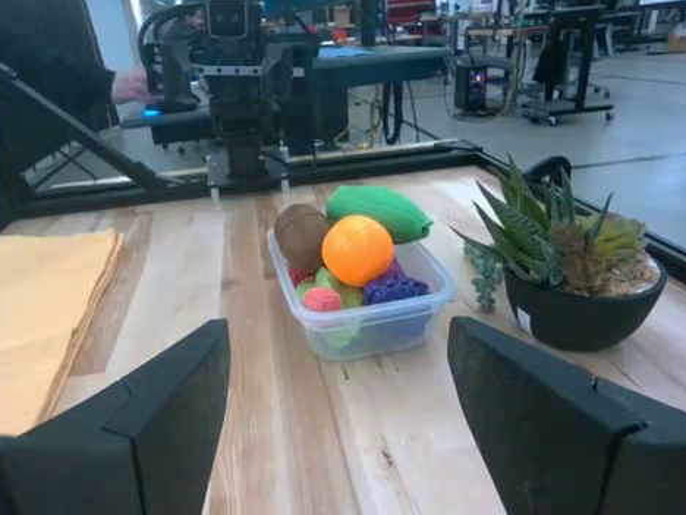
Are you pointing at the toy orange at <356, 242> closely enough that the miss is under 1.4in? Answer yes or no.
no

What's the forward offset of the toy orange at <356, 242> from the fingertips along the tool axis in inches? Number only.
9.2

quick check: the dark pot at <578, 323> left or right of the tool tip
right

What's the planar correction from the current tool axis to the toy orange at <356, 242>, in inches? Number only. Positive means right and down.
1.3, 2.3

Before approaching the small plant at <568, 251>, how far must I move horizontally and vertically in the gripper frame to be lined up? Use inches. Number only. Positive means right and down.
6.3, 1.8

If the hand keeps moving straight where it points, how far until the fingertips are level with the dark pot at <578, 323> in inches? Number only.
7.4

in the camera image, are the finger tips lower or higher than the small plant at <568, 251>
lower

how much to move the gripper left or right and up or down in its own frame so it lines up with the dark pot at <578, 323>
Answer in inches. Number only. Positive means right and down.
7.1, 4.0

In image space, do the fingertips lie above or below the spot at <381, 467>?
above

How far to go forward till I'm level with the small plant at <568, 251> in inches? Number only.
7.2

